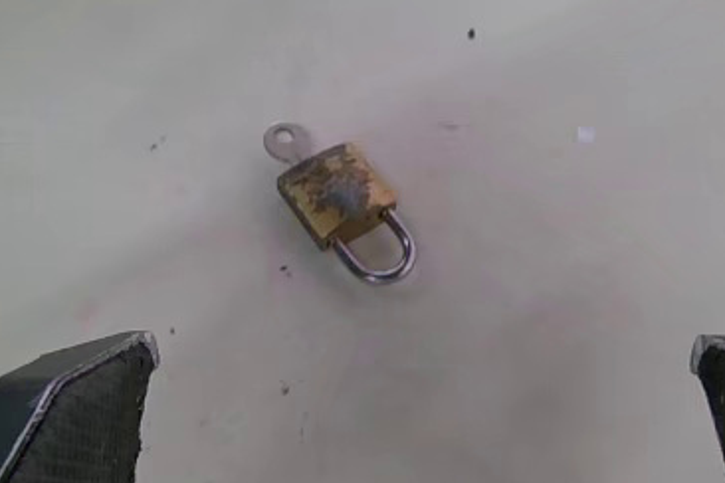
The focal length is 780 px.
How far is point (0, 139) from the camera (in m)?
0.205
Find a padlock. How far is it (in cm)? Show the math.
Pixel: (341, 198)
Edges: (305, 229), (374, 170)
Apparent size = √((374 − 305)² + (229 − 170)²) = 91 px
Real size ≈ 2.3 cm
Distance = focal length × real size / apparent size = 780 × 2.3 / 91 = 19.7 cm
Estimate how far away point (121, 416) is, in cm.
9.0
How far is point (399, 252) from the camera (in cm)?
18.9
